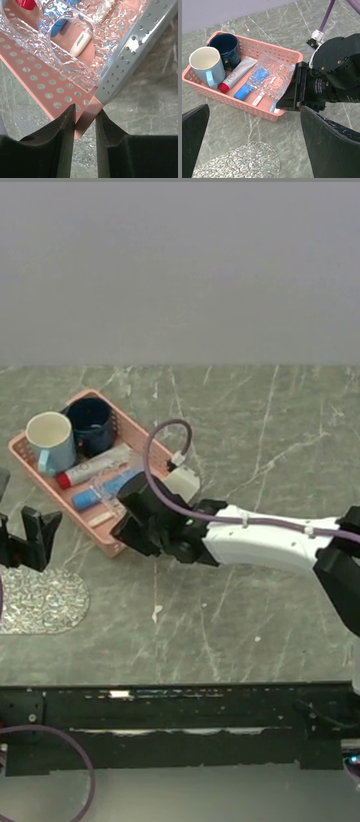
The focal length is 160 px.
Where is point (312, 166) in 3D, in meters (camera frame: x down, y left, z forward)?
(0.056, -0.030, 0.116)

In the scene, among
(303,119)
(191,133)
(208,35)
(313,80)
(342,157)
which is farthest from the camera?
(208,35)

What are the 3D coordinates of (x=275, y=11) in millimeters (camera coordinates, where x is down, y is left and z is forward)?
(-347, -20, 713)

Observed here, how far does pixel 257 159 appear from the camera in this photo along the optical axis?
1.322 feet

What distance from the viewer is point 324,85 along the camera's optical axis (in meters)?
0.290

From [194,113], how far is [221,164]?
33.2 cm

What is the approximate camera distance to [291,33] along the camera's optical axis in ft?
2.111

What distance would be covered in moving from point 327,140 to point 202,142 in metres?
0.404

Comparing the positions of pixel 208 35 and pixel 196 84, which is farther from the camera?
pixel 208 35

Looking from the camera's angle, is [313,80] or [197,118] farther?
[313,80]

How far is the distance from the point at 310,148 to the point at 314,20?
0.675 meters

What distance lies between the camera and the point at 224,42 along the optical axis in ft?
1.637

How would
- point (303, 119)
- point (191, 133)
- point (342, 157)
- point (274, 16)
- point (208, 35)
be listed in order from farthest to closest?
point (274, 16), point (208, 35), point (303, 119), point (191, 133), point (342, 157)

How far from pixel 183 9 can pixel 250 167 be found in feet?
1.877

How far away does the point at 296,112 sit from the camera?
473mm

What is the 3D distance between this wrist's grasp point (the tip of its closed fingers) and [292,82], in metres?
0.215

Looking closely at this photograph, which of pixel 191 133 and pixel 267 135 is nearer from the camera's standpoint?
pixel 191 133

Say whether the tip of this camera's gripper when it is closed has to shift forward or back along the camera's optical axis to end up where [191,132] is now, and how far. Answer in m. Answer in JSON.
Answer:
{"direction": "back", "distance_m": 0.040}

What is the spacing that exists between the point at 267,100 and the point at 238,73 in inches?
4.96

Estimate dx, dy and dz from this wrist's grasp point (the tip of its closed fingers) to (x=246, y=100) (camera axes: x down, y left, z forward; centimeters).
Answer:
(1.7, 5.9, 33.1)

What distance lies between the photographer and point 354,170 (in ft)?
0.218

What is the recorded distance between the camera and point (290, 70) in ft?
1.507

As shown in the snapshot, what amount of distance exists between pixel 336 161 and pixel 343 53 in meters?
0.156

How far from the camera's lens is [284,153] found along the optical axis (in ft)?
1.359

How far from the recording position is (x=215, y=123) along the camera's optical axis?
443 mm

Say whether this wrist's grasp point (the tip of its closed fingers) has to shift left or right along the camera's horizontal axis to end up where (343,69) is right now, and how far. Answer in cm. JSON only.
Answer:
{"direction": "right", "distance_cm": 10.5}

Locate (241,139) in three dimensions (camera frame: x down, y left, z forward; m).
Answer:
(0.135, 0.079, 0.426)
